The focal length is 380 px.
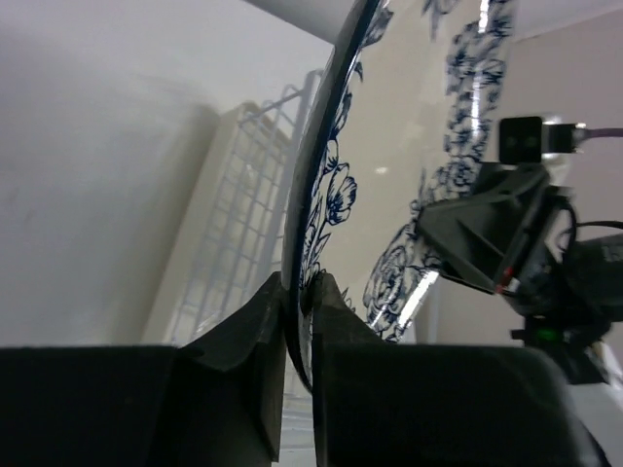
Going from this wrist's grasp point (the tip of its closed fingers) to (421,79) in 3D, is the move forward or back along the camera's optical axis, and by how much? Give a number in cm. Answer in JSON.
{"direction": "forward", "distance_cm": 3.4}

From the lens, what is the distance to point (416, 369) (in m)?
0.033

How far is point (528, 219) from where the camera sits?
0.842ft

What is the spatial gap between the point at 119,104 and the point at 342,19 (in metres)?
0.428

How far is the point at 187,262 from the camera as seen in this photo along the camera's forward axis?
1.058 feet

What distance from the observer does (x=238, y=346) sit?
0.077m

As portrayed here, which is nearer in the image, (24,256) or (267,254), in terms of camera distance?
(24,256)

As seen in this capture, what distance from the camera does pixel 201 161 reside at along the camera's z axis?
1.281ft

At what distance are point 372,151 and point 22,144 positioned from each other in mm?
249

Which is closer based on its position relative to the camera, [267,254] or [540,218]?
[540,218]

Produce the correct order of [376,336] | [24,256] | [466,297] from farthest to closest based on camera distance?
[466,297], [24,256], [376,336]

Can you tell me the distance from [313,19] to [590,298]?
1.756 ft

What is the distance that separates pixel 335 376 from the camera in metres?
0.039

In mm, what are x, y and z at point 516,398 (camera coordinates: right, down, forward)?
(17, 13, 31)

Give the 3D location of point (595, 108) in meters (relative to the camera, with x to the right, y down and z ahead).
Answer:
(0.540, -0.250, 0.721)

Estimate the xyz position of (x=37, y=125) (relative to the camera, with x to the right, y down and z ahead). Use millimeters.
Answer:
(-197, -80, 268)

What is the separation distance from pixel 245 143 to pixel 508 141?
0.250m

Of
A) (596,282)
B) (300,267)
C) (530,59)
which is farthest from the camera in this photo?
(530,59)

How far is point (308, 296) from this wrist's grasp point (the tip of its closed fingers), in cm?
2.5

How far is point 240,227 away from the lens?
1.360ft

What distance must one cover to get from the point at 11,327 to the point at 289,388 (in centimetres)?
30.3

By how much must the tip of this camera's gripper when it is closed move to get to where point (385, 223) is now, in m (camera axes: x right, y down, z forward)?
(0.043, -0.024, 0.047)

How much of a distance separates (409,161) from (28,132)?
0.856ft

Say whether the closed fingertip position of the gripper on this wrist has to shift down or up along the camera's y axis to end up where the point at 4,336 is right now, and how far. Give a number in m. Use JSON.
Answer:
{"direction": "down", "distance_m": 0.049}

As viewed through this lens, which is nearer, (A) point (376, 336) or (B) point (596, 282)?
(A) point (376, 336)

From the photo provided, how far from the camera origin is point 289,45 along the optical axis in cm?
52.5

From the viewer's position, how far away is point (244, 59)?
0.448 m
